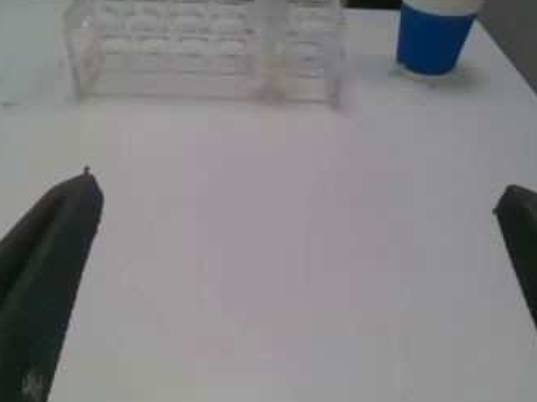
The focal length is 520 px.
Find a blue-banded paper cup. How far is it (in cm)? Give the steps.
Location: (443, 4)
Edges: (401, 18), (472, 24)
Size in the image = √((472 - 401)² + (24 - 18)²) = 71 px
Real size ≈ 6.4 cm
Distance = focal length · real size / size in the image = 520 · 6.4 / 71 = 46.9 cm
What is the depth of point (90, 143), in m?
0.422
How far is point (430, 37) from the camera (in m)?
0.481
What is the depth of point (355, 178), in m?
0.396
